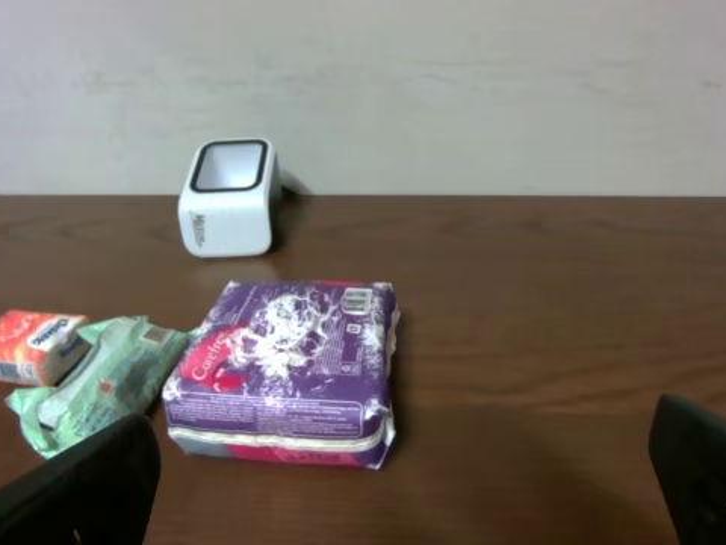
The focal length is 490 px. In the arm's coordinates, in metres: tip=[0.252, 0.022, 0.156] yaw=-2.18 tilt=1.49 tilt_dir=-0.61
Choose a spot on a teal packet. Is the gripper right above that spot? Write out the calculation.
Teal packet: pixel (109, 388)
Going straight down, the gripper lands: below the picture
Error right in the picture ≈ -0.174 m
Error up in the picture ≈ 0.154 m
Picture right, in the arm's axes = (cos(yaw), sin(yaw)) = (cos(-2.18), sin(-2.18)) = (-0.572, -0.820)
Picture up, in the arm's axes = (-sin(yaw), cos(yaw)) = (0.820, -0.572)
Move = error right × picture right + error up × picture up = -0.174 × (-0.572, -0.820) + 0.154 × (0.820, -0.572) = (0.226, 0.055) m
Target = tip + move = (0.252, 0.022) + (0.226, 0.055) = (0.478, 0.077) m
Distance to move = √(0.226² + 0.055²) = 0.233 m
Lined up (within 0.02 m)? 0.233 ≥ 0.02, so no
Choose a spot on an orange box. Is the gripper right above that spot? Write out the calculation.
Orange box: pixel (27, 347)
Going straight down, the gripper lands: below the picture
Error right in the picture ≈ -0.255 m
Error up in the picture ≈ 0.198 m
Picture right, in the arm's axes = (cos(yaw), sin(yaw)) = (cos(-2.18), sin(-2.18)) = (-0.572, -0.820)
Picture up, in the arm's axes = (-sin(yaw), cos(yaw)) = (0.820, -0.572)
Move = error right × picture right + error up × picture up = -0.255 × (-0.572, -0.820) + 0.198 × (0.820, -0.572) = (0.308, 0.096) m
Target = tip + move = (0.252, 0.022) + (0.308, 0.096) = (0.560, 0.118) m
Distance to move = √(0.308² + 0.096²) = 0.323 m
Lined up (within 0.02 m)? 0.323 ≥ 0.02, so no
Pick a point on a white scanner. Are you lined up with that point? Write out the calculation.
White scanner: pixel (233, 191)
Going straight down, the gripper lands: below the picture
Error right in the picture ≈ -0.156 m
Error up in the picture ≈ 0.375 m
Picture right, in the arm's axes = (cos(yaw), sin(yaw)) = (cos(-2.18), sin(-2.18)) = (-0.572, -0.820)
Picture up, in the arm's axes = (-sin(yaw), cos(yaw)) = (0.820, -0.572)
Move = error right × picture right + error up × picture up = -0.156 × (-0.572, -0.820) + 0.375 × (0.820, -0.572) = (0.397, -0.087) m
Target = tip + move = (0.252, 0.022) + (0.397, -0.087) = (0.649, -0.065) m
Distance to move = √(0.397² + (-0.087)²) = 0.406 m
Lined up (within 0.02 m)? 0.406 ≥ 0.02, so no
